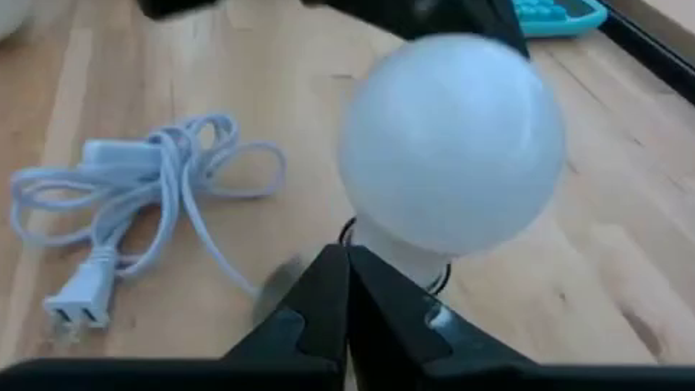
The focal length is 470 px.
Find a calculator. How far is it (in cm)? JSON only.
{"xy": [561, 12], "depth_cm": 46.9}
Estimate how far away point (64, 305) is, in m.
0.206
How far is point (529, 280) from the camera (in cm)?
26.3
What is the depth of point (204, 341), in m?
0.216
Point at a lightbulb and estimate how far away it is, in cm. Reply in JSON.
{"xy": [451, 146], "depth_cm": 11.7}
